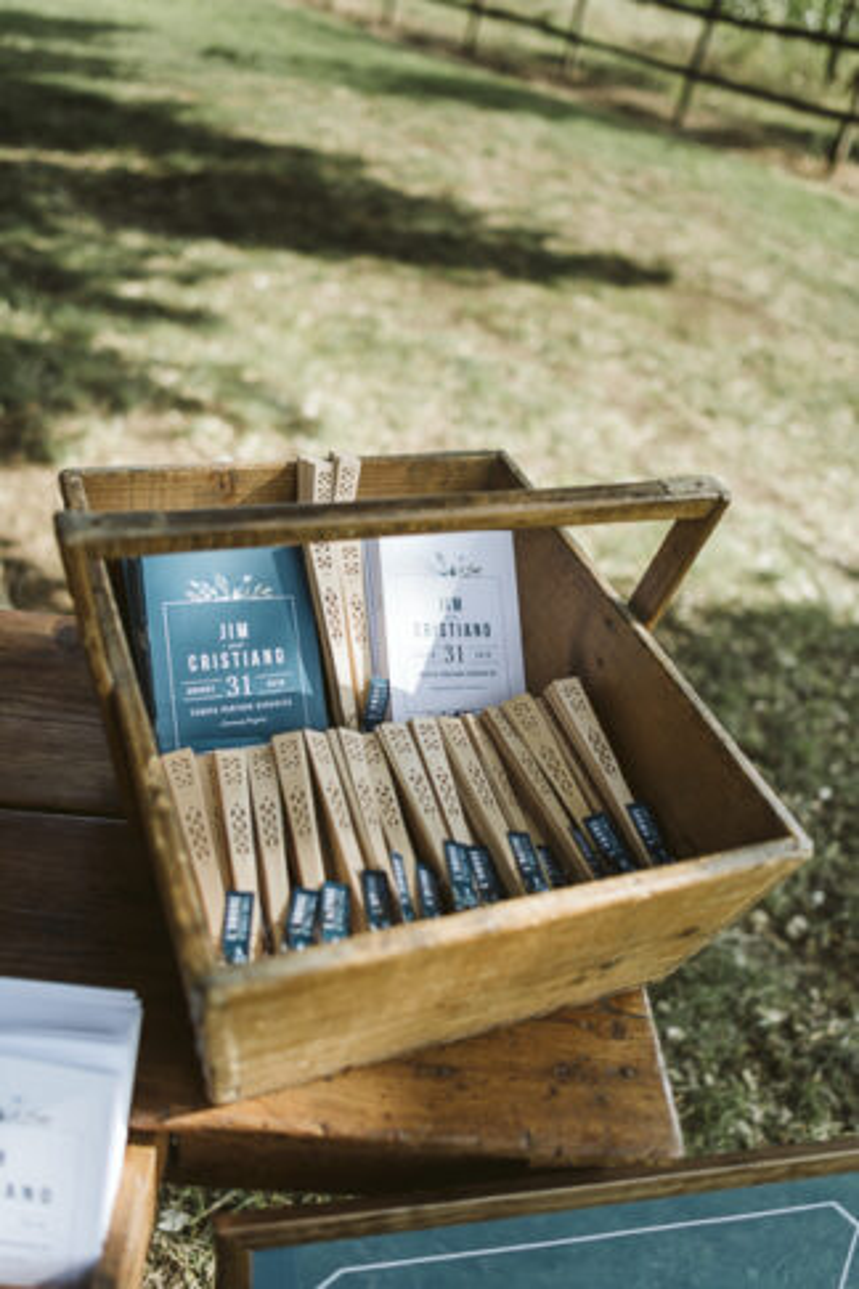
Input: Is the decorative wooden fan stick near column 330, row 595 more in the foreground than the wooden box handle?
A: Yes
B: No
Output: B
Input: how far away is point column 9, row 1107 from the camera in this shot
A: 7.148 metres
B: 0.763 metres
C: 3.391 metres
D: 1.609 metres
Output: B
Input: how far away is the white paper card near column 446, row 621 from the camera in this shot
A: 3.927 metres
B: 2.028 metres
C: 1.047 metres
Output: C
